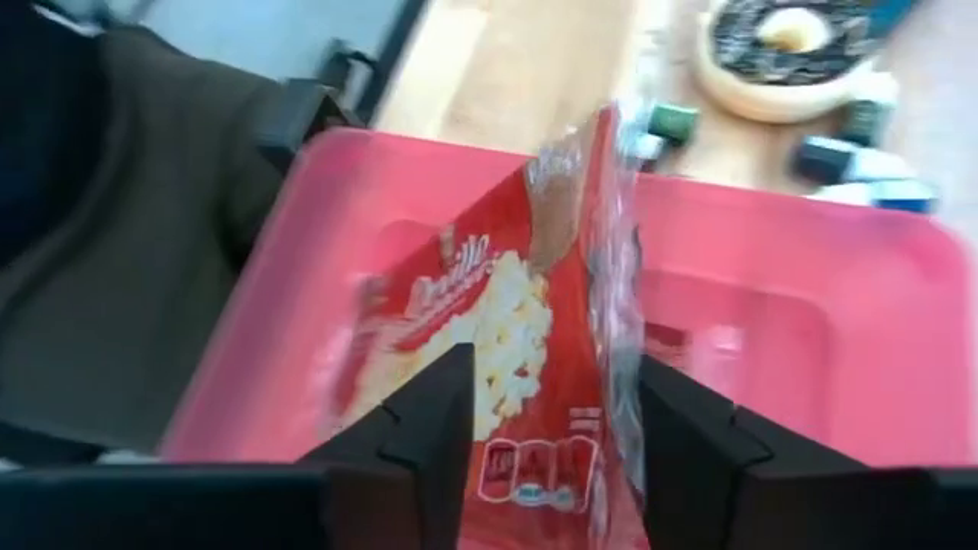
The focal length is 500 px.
Prompt: If I wanted my jaws lined up with the pink tray at (806,291), how far would I slide sideways? [centimetres]
Response: 13.4 cm right

Prompt: Determine the axial distance between the fingertips and the pink tray at (806,291). [centimetres]
Response: 11.4 cm

